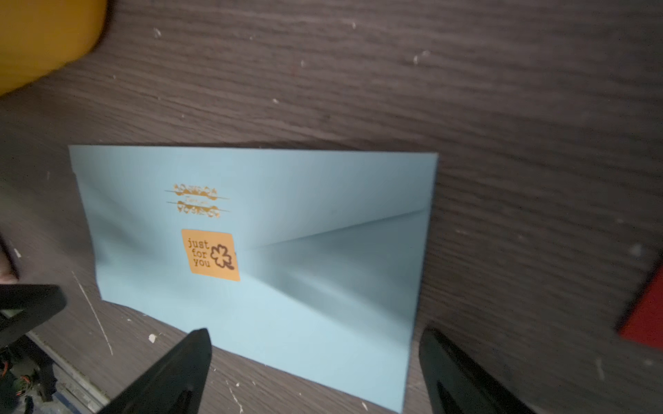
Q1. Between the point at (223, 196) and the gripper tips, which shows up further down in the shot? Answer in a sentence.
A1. The gripper tips are further down in the shot.

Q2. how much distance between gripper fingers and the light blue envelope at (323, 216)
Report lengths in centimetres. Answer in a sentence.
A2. The straight-line distance between the gripper tips and the light blue envelope is 5 centimetres.

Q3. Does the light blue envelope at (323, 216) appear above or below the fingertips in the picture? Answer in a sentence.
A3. In the picture, the light blue envelope at (323, 216) is above the fingertips.

